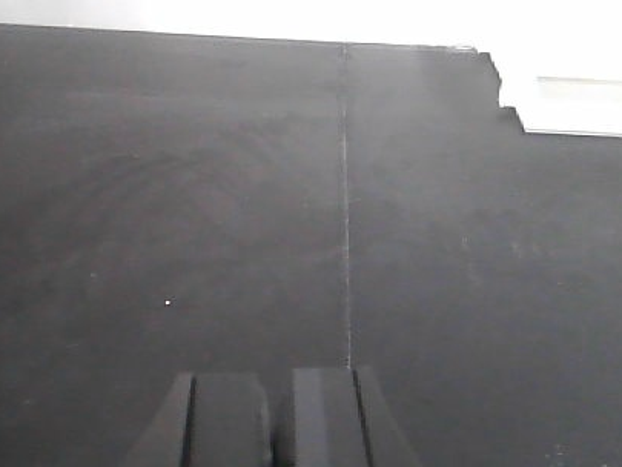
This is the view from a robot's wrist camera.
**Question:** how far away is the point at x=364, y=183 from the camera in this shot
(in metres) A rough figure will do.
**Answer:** 0.51 metres

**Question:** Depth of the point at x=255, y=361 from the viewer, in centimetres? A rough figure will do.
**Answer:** 35 centimetres

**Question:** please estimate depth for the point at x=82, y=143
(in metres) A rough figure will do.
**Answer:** 0.54 metres

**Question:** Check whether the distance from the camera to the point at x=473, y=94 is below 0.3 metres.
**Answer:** no

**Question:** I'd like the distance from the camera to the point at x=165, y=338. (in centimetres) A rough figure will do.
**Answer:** 36 centimetres

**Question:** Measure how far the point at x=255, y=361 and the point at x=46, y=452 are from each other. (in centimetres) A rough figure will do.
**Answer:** 10 centimetres

